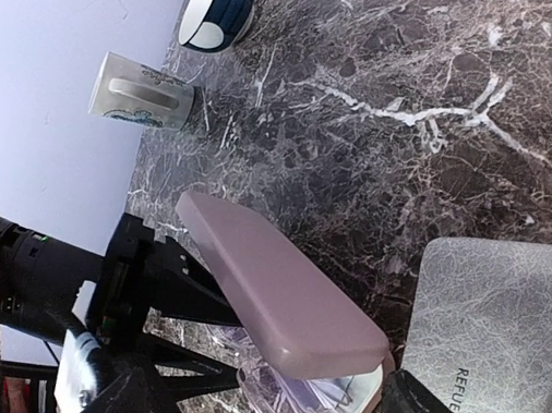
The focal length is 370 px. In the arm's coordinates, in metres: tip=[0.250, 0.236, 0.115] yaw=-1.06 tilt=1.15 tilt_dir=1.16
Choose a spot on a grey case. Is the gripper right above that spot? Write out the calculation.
Grey case: pixel (500, 303)
Where the gripper would land: (450, 359)
Error right in the picture ~ 0.040 m
Error up in the picture ~ 0.021 m
Picture right, in the arm's axes = (cos(yaw), sin(yaw)) = (cos(-1.06), sin(-1.06)) = (0.489, -0.872)
Picture up, in the arm's axes = (-sin(yaw), cos(yaw)) = (0.872, 0.489)
Move = error right * picture right + error up * picture up = 0.040 * (0.489, -0.872) + 0.021 * (0.872, 0.489) = (0.038, -0.025) m
Goal = tip + move = (0.250, 0.236) + (0.038, -0.025) = (0.288, 0.211) m
Distance to move = sqrt(0.038**2 + (-0.025)**2) = 0.045 m
Lined up (within 0.02 m)? 0.045 >= 0.02, so no
